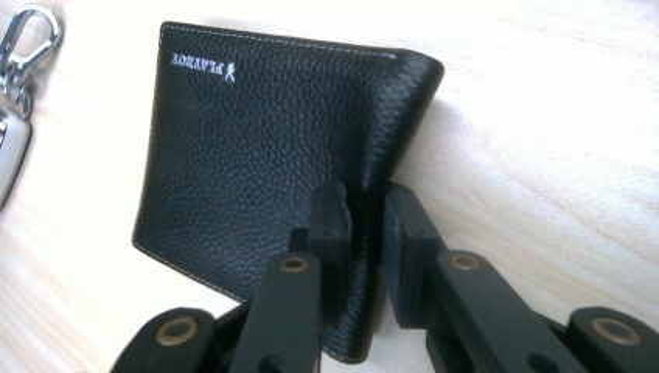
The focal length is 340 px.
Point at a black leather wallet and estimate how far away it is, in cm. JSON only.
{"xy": [289, 112], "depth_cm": 9.7}
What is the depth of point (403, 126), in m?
0.09
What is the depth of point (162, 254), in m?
0.14
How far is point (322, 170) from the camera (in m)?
0.10
